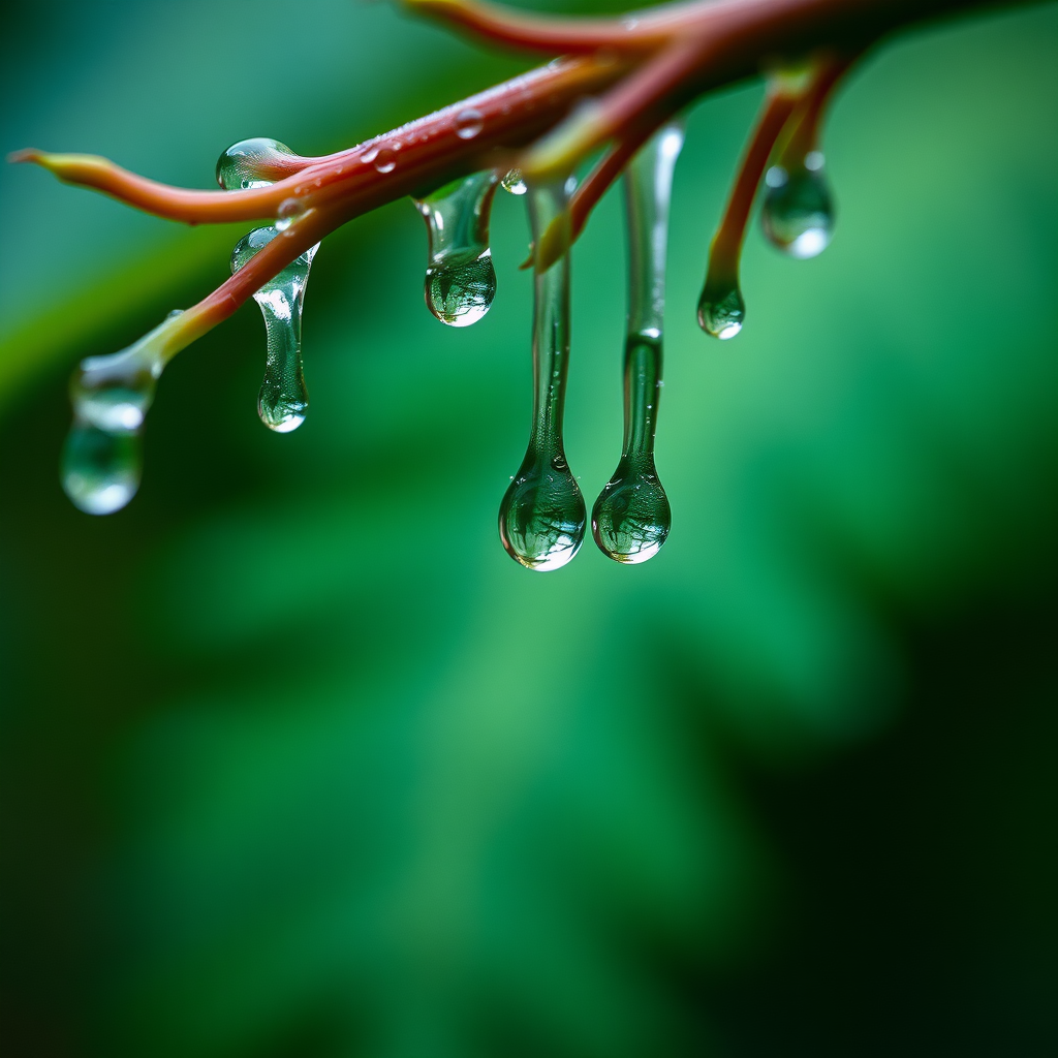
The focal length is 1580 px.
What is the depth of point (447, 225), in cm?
6.4
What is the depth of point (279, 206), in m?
0.056
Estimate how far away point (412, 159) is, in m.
0.056
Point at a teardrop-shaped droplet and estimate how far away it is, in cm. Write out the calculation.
Position in the image: (543, 463)
Edge pixels: (540, 570), (554, 186)
Size in pixels = √((554 − 540)² + (570 − 186)²) = 384 px
Physical size ≈ 1.7 cm
Depth = focal length × physical size ÷ size in pixels = 1580 × 1.7 ÷ 384 = 7.0 cm
